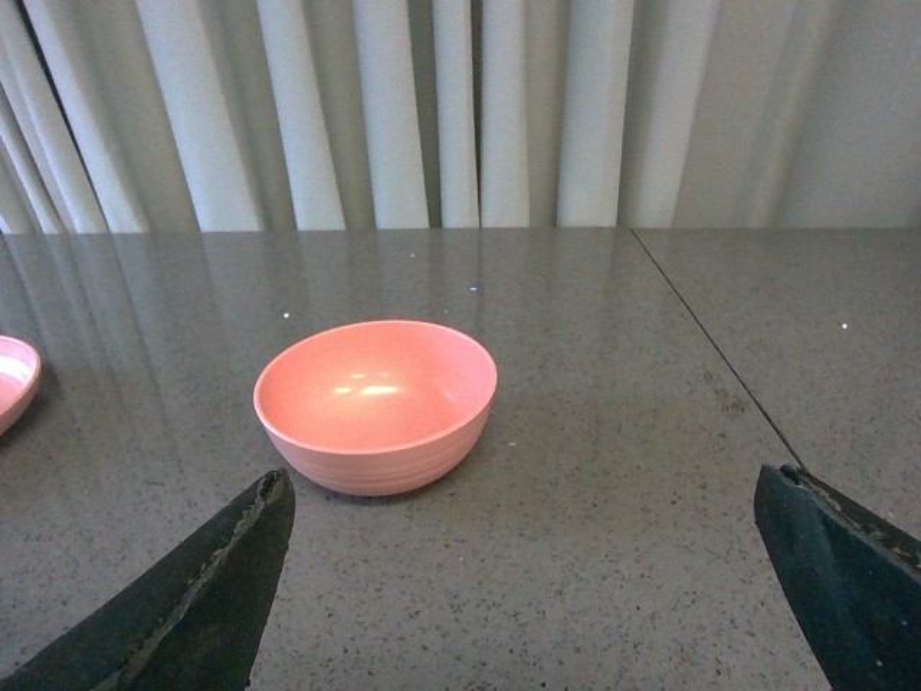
Say the depth of the bowl at (371, 406).
387 mm
I'm wondering whether the bowl at (371, 406) is less wide than 200 mm. Reply YES or NO.
YES
